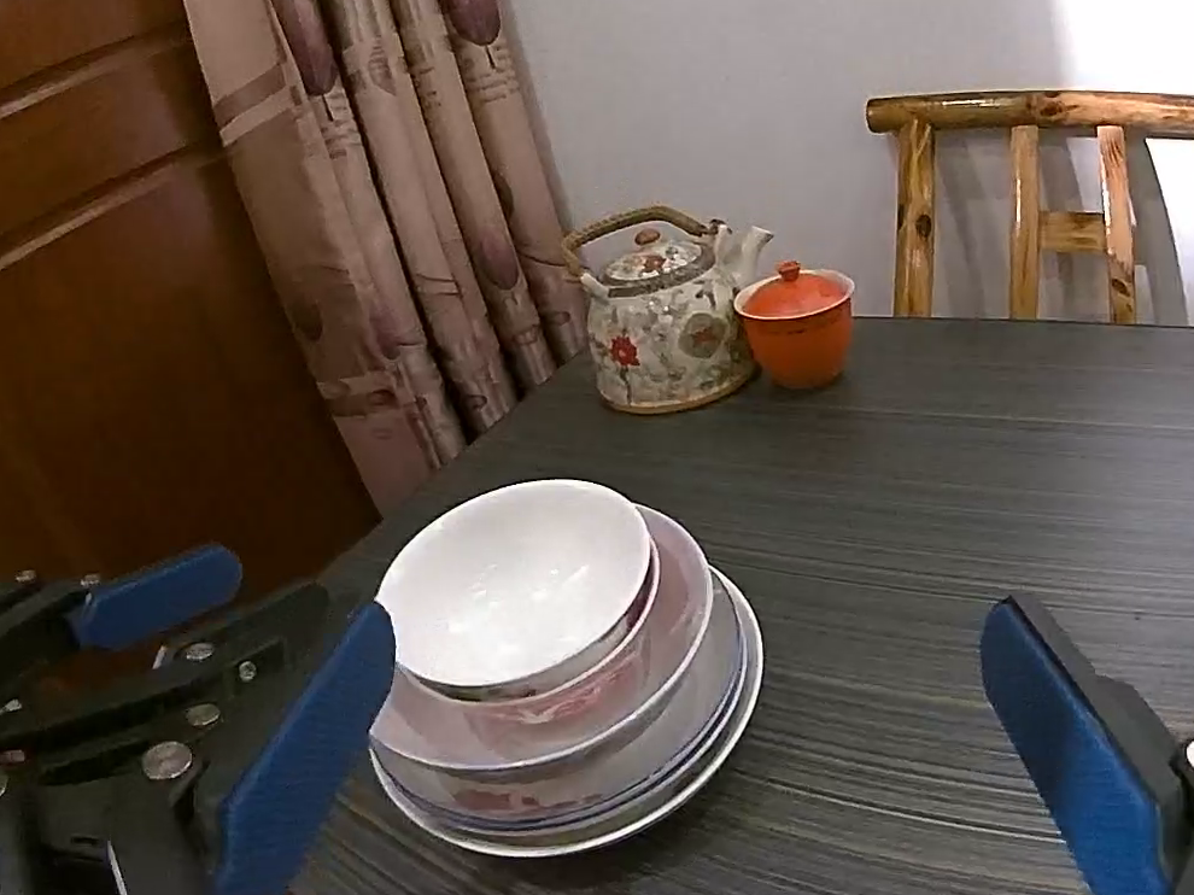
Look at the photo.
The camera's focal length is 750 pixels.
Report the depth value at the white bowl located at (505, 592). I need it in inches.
11.4
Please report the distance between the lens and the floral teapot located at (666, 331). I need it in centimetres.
54.0
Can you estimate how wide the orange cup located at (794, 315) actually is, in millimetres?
78
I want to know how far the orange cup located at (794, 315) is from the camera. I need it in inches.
20.0
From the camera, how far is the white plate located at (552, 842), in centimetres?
23.3
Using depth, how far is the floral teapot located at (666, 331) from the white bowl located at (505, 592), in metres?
0.287
